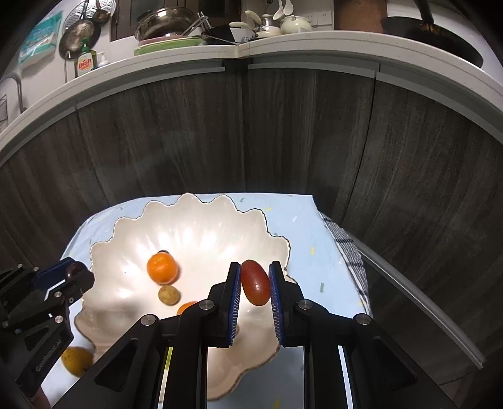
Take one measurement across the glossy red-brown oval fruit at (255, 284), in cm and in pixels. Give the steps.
Real size ≈ 2.9 cm
Edges: (247, 259), (263, 305)
Size in the image = √((263 − 247)² + (305 − 259)²) = 49 px
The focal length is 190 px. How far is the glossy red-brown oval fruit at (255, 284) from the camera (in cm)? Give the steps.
Depth = focal length × real size / size in the image = 190 × 2.9 / 49 = 11.2 cm
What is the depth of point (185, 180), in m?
0.541
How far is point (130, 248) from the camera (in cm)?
25.9
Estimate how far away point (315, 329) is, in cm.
5.8
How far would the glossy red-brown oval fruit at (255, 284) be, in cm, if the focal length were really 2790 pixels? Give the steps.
Depth = focal length × real size / size in the image = 2790 × 2.9 / 49 = 165.1 cm
